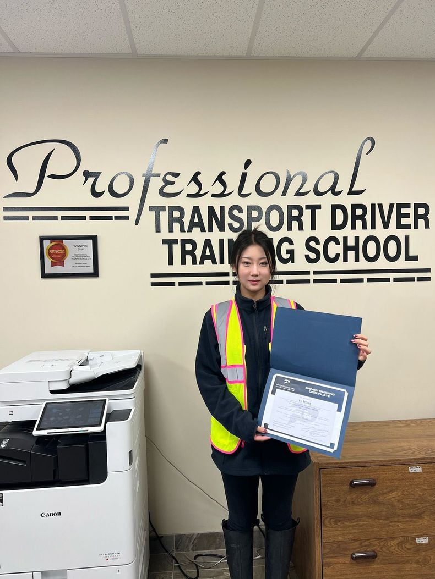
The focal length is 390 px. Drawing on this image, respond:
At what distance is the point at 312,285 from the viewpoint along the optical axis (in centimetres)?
222

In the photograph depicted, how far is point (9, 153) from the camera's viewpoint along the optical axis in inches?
82.3

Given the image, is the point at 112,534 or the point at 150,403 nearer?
the point at 112,534

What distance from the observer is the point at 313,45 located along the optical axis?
203 centimetres

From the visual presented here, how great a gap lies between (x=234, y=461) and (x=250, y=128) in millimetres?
1705

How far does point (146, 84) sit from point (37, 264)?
114 cm

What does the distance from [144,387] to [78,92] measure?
1.66m

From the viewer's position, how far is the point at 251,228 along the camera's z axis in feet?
7.22

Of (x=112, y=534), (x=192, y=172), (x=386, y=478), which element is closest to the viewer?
(x=112, y=534)

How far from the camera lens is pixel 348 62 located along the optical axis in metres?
2.20

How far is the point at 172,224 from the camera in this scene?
2.16 metres

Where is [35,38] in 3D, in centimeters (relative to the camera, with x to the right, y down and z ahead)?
(-89, -123, 191)

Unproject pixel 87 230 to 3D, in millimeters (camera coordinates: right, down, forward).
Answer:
(-712, -325, 2129)

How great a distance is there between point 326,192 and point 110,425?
5.43 feet

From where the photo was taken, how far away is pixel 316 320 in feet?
4.69

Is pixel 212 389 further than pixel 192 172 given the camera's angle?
No

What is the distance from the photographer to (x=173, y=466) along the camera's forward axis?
221 centimetres

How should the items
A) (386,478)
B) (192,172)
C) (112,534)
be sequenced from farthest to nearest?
(192,172) > (386,478) > (112,534)

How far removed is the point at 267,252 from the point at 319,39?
1251mm

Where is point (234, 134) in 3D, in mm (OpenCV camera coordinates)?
(97, -865, 2170)

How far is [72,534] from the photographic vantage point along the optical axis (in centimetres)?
141

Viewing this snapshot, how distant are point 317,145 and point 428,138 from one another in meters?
0.66
